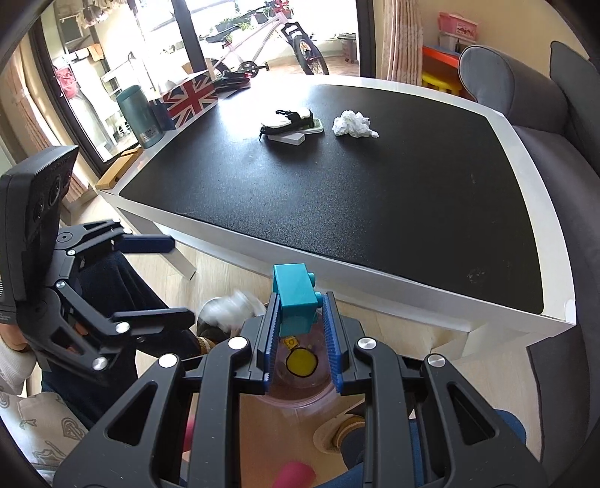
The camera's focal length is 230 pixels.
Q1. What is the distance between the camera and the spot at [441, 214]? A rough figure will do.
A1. 21 cm.

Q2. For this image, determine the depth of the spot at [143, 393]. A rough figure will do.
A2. 5 cm.

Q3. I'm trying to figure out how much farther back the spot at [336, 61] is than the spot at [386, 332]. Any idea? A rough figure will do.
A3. 148 cm.

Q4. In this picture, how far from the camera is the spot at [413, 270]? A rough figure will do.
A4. 18 cm.

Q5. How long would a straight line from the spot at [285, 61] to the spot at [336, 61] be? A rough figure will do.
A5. 63 cm.

